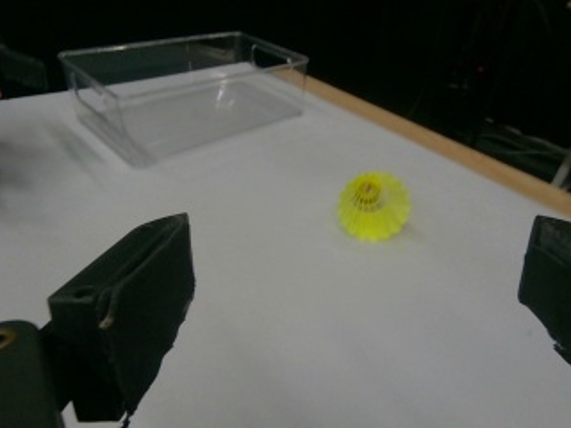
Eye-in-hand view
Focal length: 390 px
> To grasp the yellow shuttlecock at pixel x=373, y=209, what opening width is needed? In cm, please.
6.3
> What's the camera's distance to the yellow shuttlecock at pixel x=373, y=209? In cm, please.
35.6
